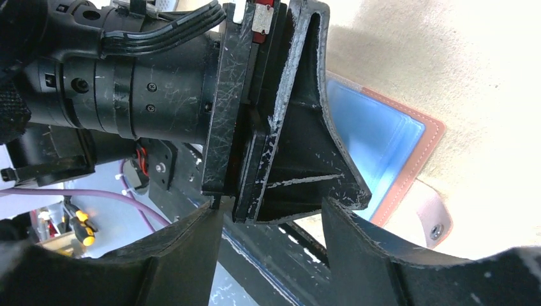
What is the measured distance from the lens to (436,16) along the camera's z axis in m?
0.156

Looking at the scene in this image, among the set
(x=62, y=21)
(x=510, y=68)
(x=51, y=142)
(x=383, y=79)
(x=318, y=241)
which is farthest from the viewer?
(x=51, y=142)

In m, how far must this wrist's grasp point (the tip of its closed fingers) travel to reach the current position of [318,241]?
0.125

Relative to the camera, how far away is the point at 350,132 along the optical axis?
0.648ft

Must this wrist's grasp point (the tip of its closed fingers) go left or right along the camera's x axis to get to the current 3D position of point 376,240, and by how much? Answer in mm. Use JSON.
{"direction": "right", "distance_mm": 33}

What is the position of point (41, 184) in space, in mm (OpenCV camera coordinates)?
(-250, 30, 293)

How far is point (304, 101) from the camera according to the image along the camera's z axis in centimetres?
12.3

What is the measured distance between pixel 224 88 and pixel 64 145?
296 mm

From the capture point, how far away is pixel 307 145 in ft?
0.452

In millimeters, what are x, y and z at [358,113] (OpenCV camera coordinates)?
(57, -30, 192)

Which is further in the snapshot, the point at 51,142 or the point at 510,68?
the point at 51,142

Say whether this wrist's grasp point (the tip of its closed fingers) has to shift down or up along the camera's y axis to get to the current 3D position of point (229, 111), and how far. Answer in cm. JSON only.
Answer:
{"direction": "up", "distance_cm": 4.4}

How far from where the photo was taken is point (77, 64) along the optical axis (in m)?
0.105

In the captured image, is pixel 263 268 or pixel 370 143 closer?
pixel 370 143

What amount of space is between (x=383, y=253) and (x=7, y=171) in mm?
347

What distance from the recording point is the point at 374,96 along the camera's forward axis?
0.613 feet

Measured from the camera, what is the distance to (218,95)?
10.8cm

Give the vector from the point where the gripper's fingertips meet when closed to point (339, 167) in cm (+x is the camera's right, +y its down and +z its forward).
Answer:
(3.7, -2.0, 0.2)

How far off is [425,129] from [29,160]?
14.34 inches

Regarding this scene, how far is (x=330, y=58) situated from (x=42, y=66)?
0.543ft

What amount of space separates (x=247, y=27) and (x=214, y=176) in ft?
0.206

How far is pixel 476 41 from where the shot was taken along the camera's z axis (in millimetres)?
148

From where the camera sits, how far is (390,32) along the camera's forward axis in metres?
0.173

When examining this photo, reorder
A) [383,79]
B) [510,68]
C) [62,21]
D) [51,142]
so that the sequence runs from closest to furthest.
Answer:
[62,21] < [510,68] < [383,79] < [51,142]

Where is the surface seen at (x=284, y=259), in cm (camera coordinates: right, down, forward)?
(0.9, 10.2, 27.6)

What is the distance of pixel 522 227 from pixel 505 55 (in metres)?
0.096

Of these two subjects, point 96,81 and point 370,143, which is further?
point 370,143
